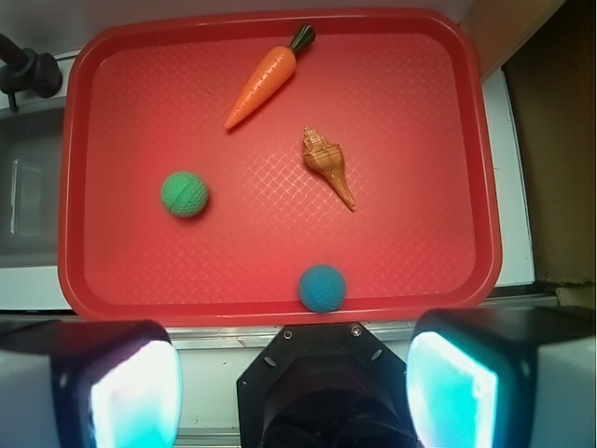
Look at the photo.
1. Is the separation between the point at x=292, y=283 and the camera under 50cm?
Yes.
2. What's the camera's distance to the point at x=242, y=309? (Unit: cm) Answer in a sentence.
The point at x=242, y=309 lies at roughly 28.3cm from the camera.
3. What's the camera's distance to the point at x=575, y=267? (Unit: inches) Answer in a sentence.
The estimated depth of the point at x=575, y=267 from the camera is 9.8in.
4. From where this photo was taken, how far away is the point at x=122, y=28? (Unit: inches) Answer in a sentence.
The depth of the point at x=122, y=28 is 12.0in.
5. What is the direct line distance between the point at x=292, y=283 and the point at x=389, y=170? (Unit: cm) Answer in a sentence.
The straight-line distance between the point at x=292, y=283 and the point at x=389, y=170 is 14.5cm.
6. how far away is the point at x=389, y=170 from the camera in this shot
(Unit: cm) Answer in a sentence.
From where the picture was taken, the point at x=389, y=170 is about 30.0cm away.
